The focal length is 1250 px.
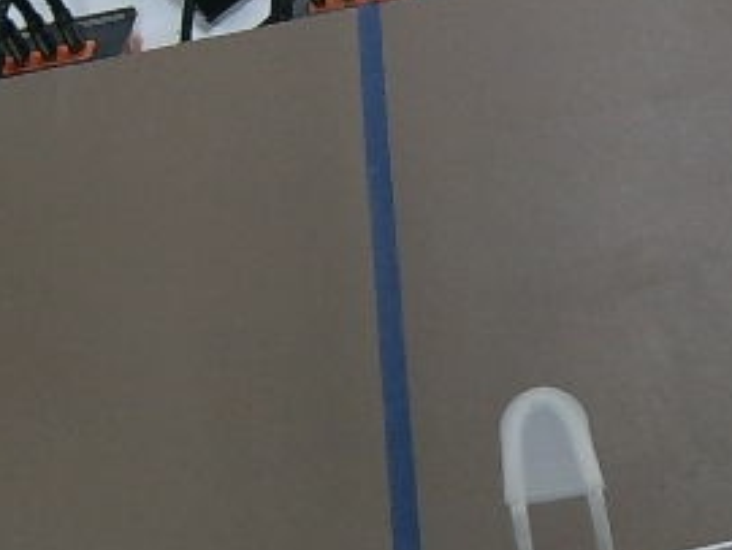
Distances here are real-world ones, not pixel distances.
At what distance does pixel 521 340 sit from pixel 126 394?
0.151 m

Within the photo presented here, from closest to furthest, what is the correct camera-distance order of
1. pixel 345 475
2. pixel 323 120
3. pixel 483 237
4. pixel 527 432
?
pixel 527 432 < pixel 345 475 < pixel 483 237 < pixel 323 120

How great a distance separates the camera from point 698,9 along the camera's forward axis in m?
0.495

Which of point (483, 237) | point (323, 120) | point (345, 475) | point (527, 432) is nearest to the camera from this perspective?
point (527, 432)

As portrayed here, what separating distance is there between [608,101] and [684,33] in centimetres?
4.2

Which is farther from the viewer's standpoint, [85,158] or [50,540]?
[85,158]

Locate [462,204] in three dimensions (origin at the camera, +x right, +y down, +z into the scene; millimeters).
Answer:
(37, -27, 483)

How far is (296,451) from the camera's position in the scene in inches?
17.84

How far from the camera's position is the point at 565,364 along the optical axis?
1.446ft

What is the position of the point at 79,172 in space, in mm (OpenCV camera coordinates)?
(-117, -42, 539)

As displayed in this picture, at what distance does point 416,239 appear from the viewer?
481 millimetres

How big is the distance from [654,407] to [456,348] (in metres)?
0.076

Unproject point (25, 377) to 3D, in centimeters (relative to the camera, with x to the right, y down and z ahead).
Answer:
(-12.9, 4.0, 49.9)

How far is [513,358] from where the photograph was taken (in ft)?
1.467

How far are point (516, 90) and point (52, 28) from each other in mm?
281

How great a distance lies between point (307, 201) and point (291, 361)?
6.9cm

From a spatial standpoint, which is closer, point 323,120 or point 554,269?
point 554,269

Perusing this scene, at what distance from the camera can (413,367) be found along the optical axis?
45.6 centimetres

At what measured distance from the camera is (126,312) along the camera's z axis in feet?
1.642

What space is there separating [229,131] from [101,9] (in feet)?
0.748

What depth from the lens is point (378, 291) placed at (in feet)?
1.560

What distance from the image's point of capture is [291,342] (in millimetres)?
475

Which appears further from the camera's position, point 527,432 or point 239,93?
point 239,93
